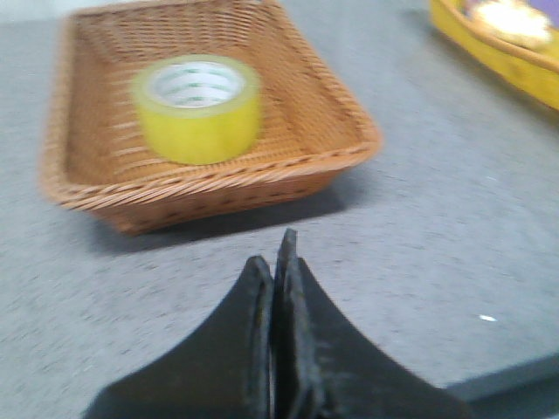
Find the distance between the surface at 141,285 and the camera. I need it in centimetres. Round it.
30
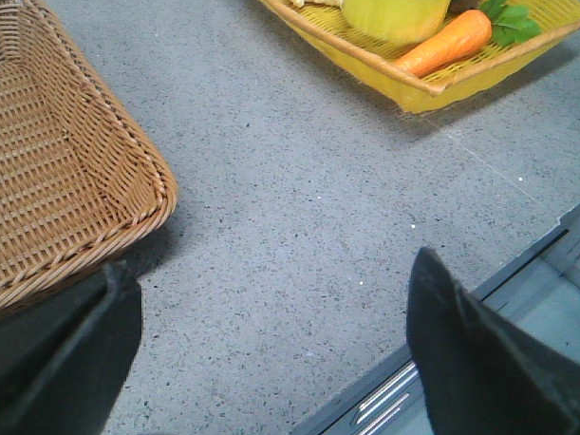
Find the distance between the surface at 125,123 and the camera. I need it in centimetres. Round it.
34
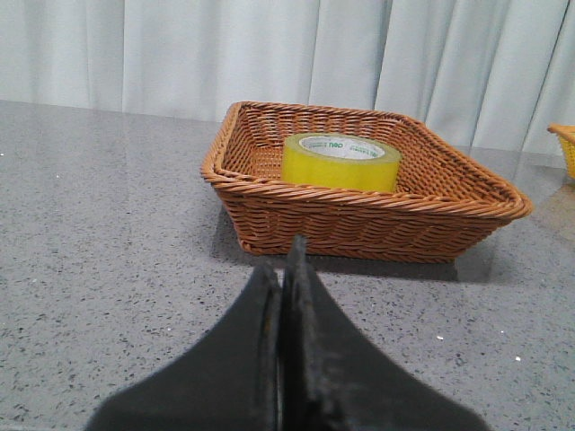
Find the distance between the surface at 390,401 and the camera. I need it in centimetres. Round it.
6
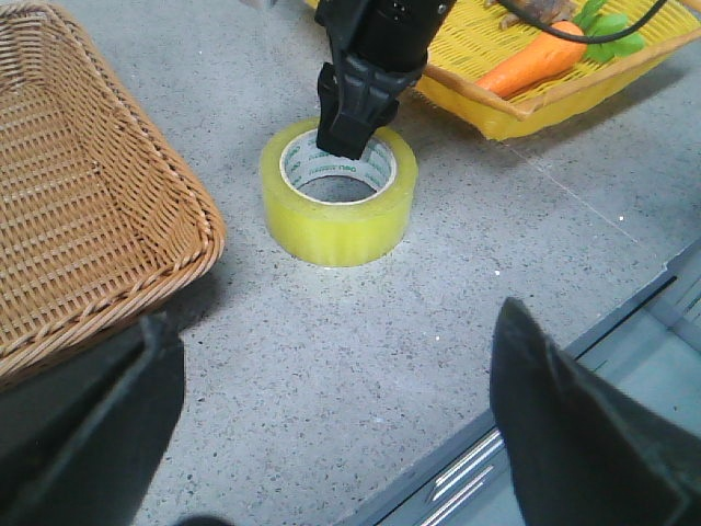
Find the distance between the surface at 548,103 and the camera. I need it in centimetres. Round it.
38
